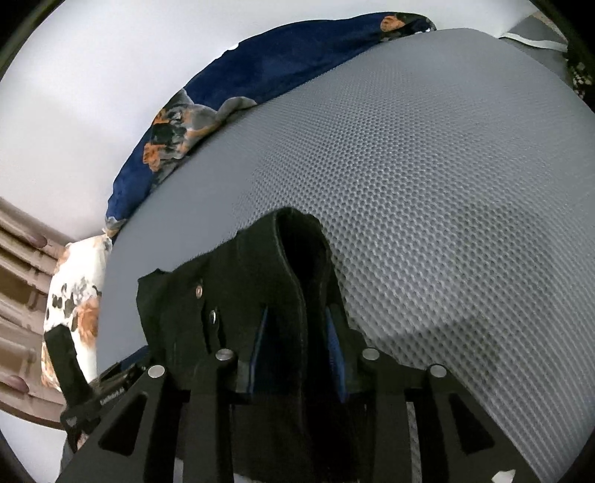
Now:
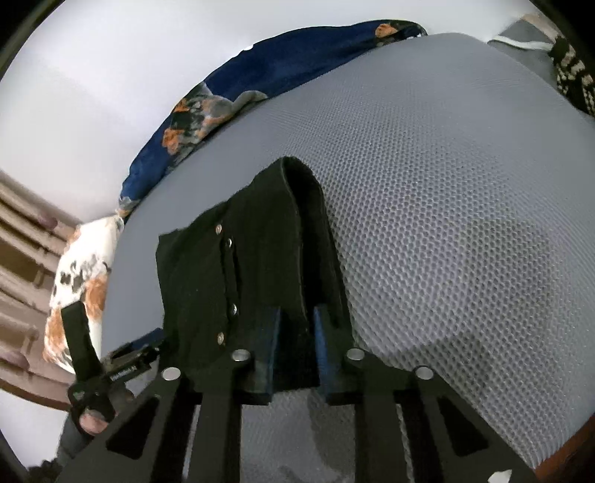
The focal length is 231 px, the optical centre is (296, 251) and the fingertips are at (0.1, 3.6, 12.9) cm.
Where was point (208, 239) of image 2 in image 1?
[188, 299]
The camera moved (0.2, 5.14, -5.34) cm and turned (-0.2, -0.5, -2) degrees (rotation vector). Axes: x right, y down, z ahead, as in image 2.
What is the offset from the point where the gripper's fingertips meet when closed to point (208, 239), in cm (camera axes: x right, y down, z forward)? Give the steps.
Same point in image 1: (188, 299)
Lens distortion: too large to triangulate
Estimated depth ≈ 22.7 cm
Right of the camera ≈ -9.2 cm
Down from the camera ≈ -1.3 cm
Offset = (right, down, depth) - fingertips = (-9.2, -1.3, 22.7) - (0.1, 3.6, 12.9) = (-9.3, -4.9, 9.8) cm
Between the fingers? no
